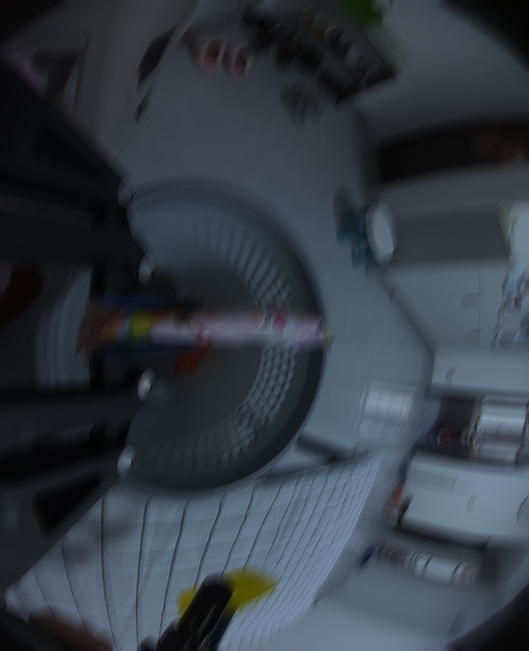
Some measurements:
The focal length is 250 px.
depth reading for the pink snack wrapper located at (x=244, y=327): 110mm
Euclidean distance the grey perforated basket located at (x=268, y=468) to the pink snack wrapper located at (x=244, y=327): 168mm
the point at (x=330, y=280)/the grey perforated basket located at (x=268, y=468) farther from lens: the point at (x=330, y=280)
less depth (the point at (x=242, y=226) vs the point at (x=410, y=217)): the point at (x=242, y=226)
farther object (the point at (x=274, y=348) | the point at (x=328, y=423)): the point at (x=328, y=423)
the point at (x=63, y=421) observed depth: 42mm
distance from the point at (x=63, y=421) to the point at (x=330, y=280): 1112mm
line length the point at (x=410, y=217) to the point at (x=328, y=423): 1215mm
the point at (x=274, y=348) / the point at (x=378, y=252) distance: 970mm
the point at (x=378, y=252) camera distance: 1023mm
